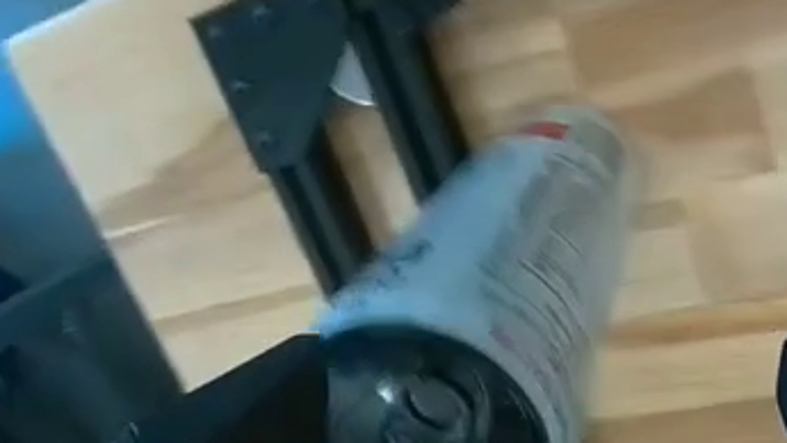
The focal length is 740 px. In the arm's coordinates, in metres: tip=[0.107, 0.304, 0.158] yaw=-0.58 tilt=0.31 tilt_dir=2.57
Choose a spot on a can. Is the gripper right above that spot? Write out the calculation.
Can: at (461, 329)
Where the gripper would land: (663, 135)
Error right in the image ≈ -0.018 m
Error up in the image ≈ -0.001 m
Image right, in the arm's axes = (cos(yaw), sin(yaw)) = (cos(-0.58), sin(-0.58)) = (0.836, -0.548)
Image up, in the arm's axes = (-sin(yaw), cos(yaw)) = (0.548, 0.836)
Move = error right × image right + error up × image up = -0.018 × (0.836, -0.548) + (-0.001) × (0.548, 0.836) = (-0.016, 0.009) m
New position = tip + move = (0.107, 0.304) + (-0.016, 0.009) = (0.091, 0.313) m
Distance to move = √((-0.016)² + 0.009²) = 0.018 m
Lined up (within 0.02 m)? 0.018 < 0.02, so yes
